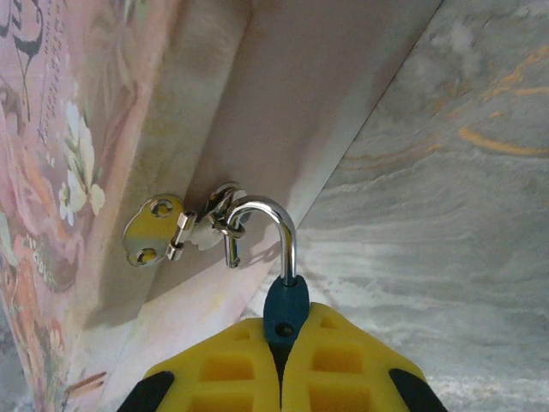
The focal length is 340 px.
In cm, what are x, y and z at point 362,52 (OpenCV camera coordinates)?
(2.4, -4.3, 9.3)

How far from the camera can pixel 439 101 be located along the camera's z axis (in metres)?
0.105

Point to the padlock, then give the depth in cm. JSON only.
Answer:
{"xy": [285, 307], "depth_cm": 8.6}

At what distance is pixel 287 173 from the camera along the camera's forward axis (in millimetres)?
111

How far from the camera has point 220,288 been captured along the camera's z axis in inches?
5.30

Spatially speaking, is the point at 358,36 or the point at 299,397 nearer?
the point at 299,397

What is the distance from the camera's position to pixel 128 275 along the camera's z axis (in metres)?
0.085

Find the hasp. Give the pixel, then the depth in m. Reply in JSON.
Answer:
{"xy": [155, 230], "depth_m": 0.079}

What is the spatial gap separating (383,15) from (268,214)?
0.061 m

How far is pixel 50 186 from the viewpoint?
3.95 inches

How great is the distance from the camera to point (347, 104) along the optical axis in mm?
106

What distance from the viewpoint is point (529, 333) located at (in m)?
0.095

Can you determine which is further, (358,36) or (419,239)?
(419,239)

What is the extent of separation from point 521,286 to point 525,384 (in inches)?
1.17

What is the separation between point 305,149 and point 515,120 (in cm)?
5.9

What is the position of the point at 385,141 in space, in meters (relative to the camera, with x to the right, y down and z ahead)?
(0.039, -0.023, 0.118)

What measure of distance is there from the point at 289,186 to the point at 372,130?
3.7 centimetres

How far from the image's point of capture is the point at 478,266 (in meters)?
0.102
